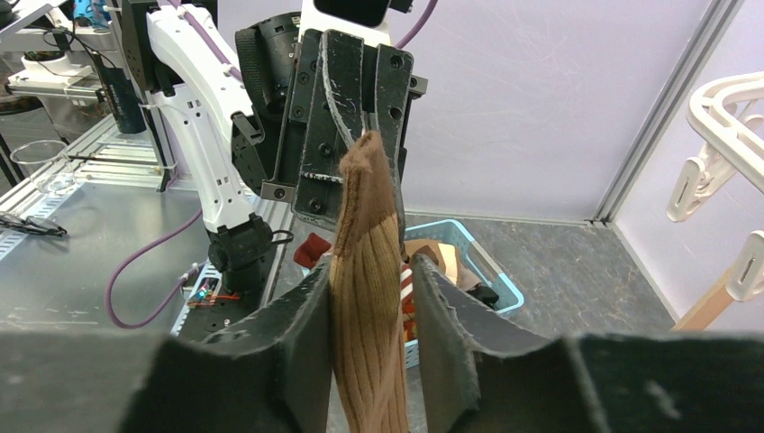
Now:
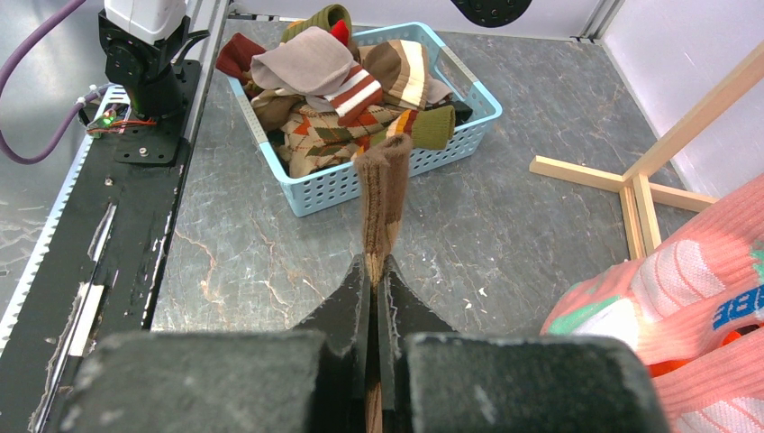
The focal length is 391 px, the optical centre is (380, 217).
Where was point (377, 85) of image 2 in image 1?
hidden
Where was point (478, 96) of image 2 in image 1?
[503, 285]
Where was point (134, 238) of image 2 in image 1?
hidden
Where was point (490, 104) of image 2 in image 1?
[514, 294]
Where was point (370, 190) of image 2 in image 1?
moved
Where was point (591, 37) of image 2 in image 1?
[603, 220]
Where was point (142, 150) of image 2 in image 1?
[227, 321]
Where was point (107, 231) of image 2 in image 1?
hidden
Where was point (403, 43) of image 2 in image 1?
[440, 246]
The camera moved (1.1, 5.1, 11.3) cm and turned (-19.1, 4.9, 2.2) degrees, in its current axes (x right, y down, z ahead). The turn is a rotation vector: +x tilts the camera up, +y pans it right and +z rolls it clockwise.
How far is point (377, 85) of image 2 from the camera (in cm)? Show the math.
Same point in image 1: hidden, so can't triangulate
Depth ≈ 43.0 cm
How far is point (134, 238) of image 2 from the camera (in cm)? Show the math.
Same point in image 1: hidden, so can't triangulate
Depth ≈ 42.7 cm
